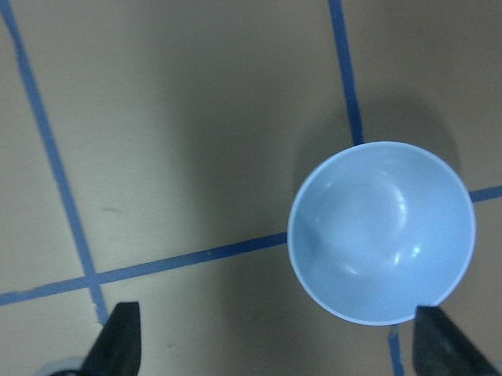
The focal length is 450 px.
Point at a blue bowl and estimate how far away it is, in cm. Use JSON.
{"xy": [381, 220], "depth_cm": 36.3}
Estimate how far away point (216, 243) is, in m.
0.376
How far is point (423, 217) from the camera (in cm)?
35.1
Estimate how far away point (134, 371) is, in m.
0.135
